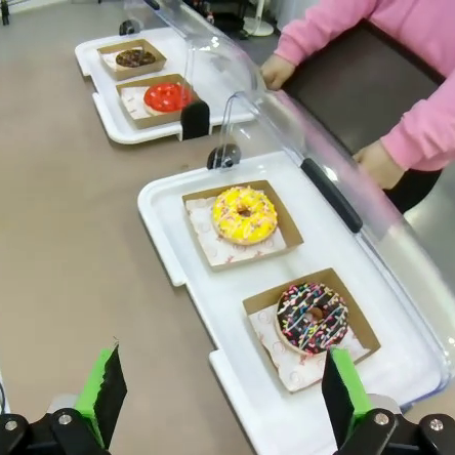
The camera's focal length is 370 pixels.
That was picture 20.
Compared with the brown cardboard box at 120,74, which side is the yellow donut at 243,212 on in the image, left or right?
Right

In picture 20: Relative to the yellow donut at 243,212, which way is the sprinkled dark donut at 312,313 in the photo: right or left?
Right

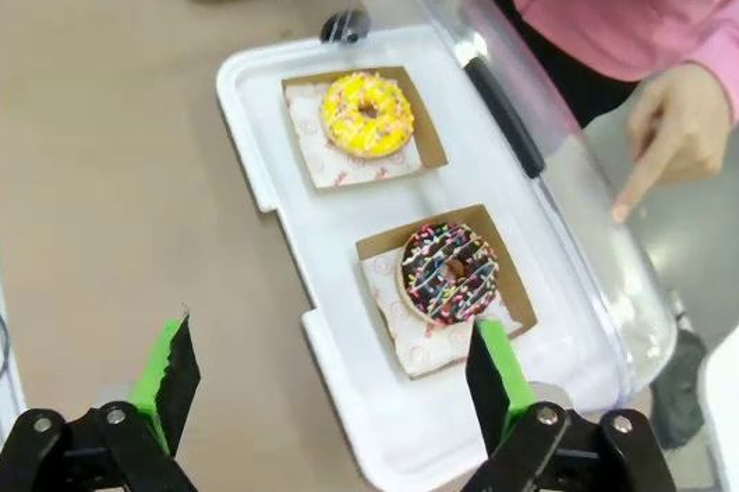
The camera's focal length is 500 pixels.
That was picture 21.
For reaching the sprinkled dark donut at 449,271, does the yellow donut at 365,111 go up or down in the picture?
Down

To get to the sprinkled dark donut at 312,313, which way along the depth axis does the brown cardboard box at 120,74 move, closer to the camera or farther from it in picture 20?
Closer

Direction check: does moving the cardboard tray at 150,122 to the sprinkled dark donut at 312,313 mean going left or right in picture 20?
Right

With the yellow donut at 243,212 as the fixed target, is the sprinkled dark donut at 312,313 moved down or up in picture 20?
Up

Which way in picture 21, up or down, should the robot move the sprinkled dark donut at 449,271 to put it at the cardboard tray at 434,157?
Up

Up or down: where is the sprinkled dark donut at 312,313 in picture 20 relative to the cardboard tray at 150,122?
Down

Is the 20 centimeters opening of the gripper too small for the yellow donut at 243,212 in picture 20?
No

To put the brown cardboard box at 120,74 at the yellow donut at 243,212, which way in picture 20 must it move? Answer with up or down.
Down

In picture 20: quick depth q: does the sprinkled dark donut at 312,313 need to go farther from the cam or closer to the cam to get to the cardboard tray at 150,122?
Farther

